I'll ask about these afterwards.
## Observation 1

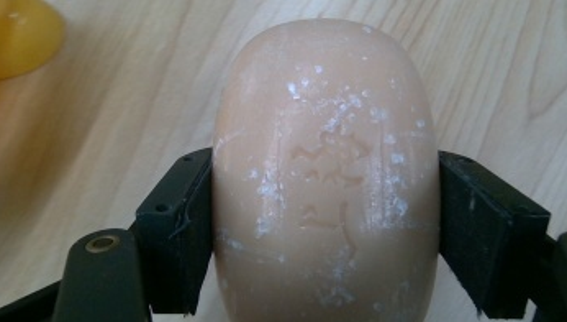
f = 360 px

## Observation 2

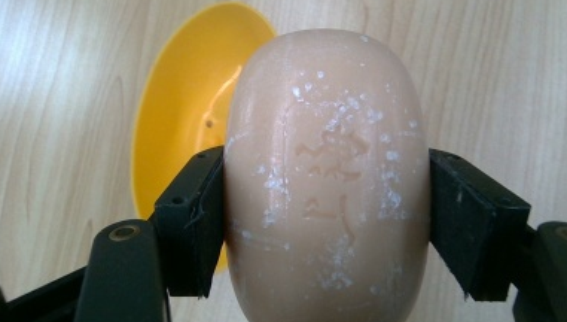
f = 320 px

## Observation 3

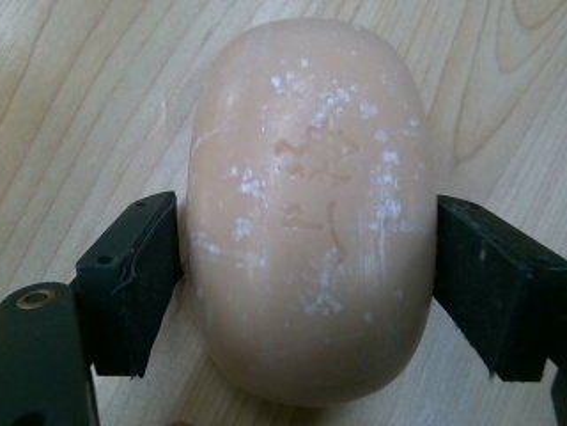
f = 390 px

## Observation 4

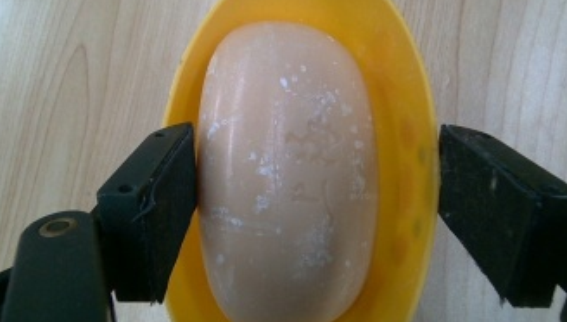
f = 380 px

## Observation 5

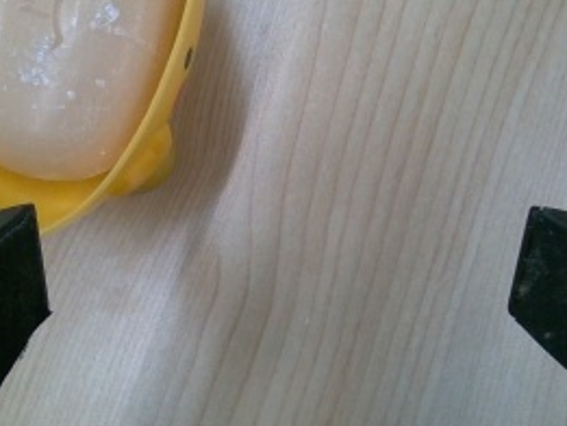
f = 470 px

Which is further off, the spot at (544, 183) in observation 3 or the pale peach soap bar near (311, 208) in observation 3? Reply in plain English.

I think the spot at (544, 183) in observation 3.

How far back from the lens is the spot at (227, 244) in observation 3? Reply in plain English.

Depth: 0.071 metres.

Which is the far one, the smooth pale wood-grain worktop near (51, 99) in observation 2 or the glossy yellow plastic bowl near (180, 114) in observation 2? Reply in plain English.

The smooth pale wood-grain worktop is more distant.

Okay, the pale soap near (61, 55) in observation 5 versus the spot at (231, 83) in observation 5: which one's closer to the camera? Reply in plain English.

The pale soap near (61, 55) in observation 5 is in front.

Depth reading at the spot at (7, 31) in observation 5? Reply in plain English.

I'd say 0.113 metres.

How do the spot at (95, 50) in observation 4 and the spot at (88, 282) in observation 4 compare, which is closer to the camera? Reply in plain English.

the spot at (88, 282) in observation 4

